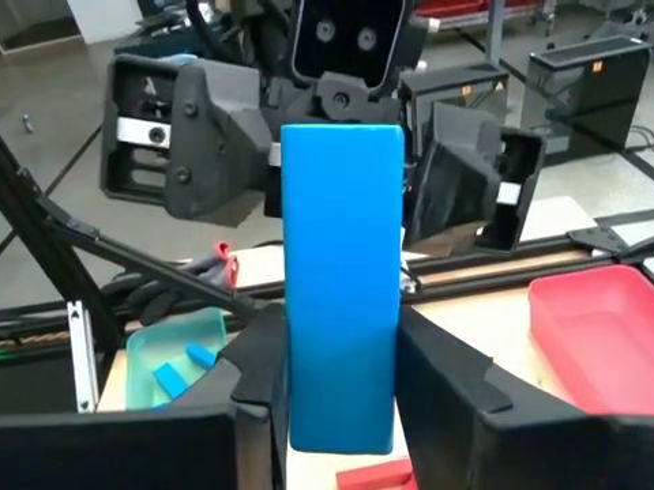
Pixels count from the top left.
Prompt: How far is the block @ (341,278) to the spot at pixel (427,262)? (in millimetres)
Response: 590 mm.

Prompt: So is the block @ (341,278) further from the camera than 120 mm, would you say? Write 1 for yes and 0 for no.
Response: 0

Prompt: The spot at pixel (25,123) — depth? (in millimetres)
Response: 4122 mm.

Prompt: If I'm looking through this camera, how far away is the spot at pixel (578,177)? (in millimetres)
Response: 2292 mm.

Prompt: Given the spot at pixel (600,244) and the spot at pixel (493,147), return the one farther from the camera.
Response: The spot at pixel (600,244).

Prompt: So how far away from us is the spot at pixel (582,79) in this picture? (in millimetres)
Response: 2174 mm.

